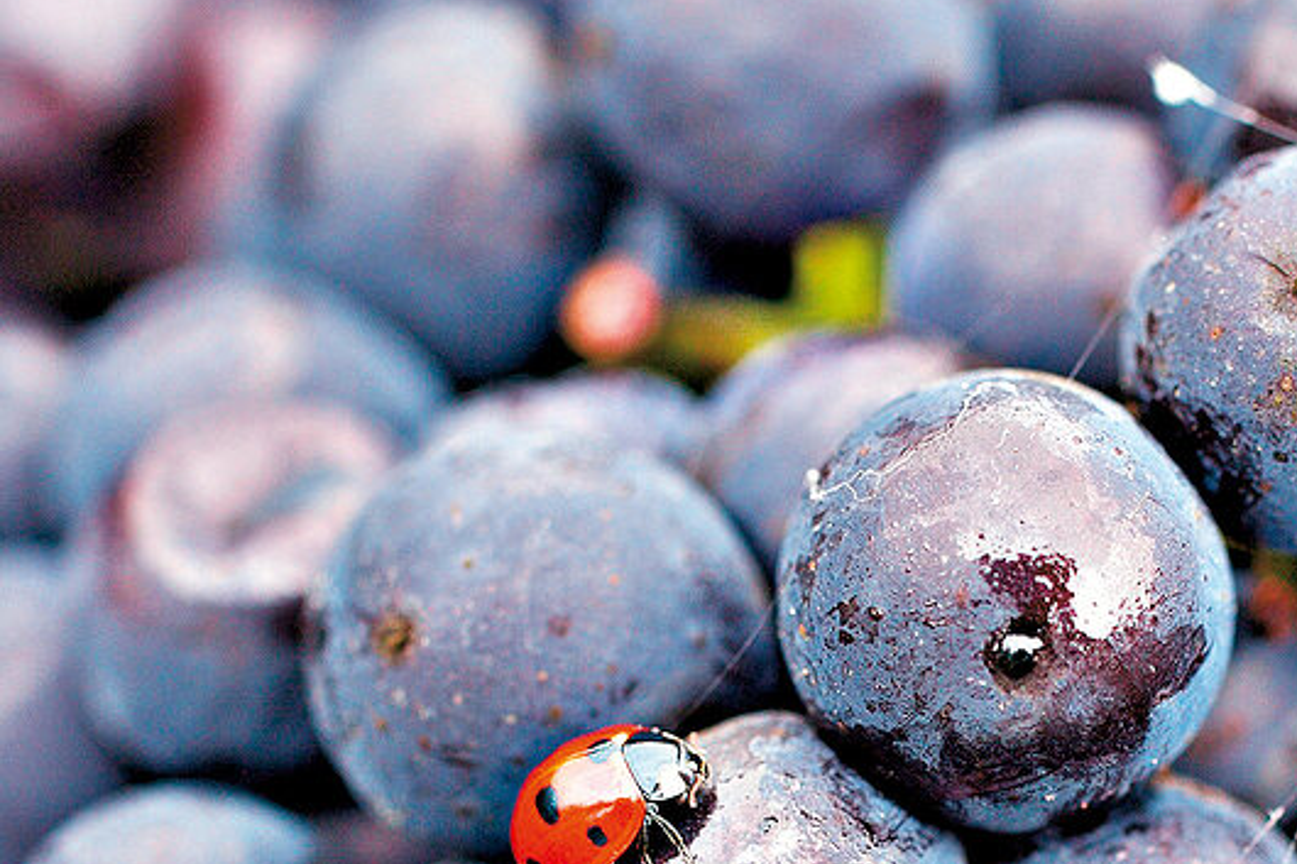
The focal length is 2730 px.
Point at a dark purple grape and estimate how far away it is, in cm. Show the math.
Pixel: (524, 620)
Opposite edges: (314, 718), (728, 525)
Apparent size = √((728 − 314)² + (718 − 525)²) = 457 px
Real size ≈ 1.5 cm
Depth = focal length × real size / apparent size = 2730 × 1.5 / 457 = 9.0 cm
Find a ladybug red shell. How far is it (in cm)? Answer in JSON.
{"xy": [603, 804], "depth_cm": 8.4}
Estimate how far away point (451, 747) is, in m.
0.09
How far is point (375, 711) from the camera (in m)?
0.09
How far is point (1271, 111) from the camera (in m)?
0.10
